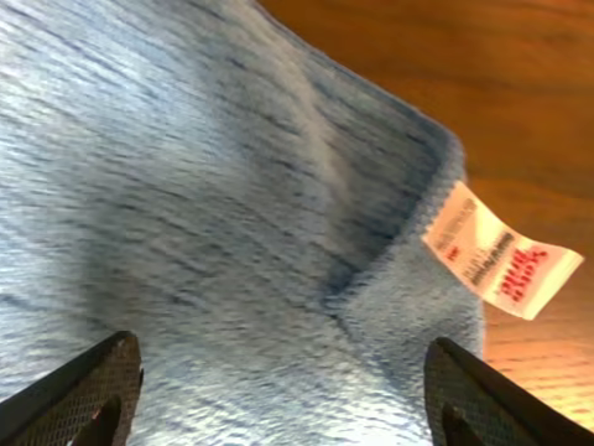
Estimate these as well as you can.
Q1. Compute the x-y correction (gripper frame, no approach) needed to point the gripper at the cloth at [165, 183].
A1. 3.1 cm left; 3.6 cm up.

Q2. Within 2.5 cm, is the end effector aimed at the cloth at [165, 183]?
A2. No.

